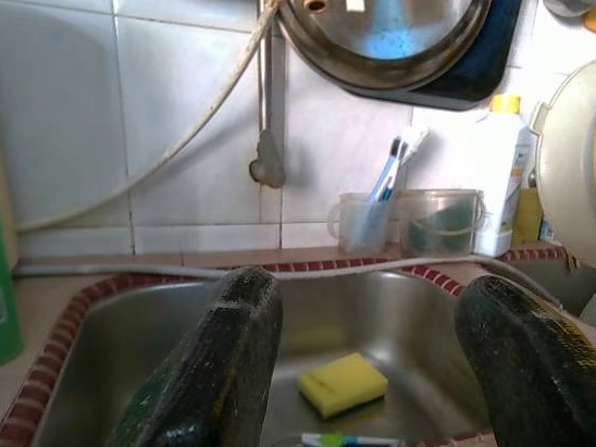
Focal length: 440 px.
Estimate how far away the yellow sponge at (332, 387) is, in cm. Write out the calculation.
Real span ≈ 9.4 cm
Opposite edges: (308, 398), (376, 370)
Span in pixels = √((376 − 308)² + (398 − 370)²) = 74 px
Depth = focal length × real span / span in pixels = 440 × 9.4 / 74 = 55.9 cm
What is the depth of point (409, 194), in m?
0.57
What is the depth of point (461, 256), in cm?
59.4
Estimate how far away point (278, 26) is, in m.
0.52
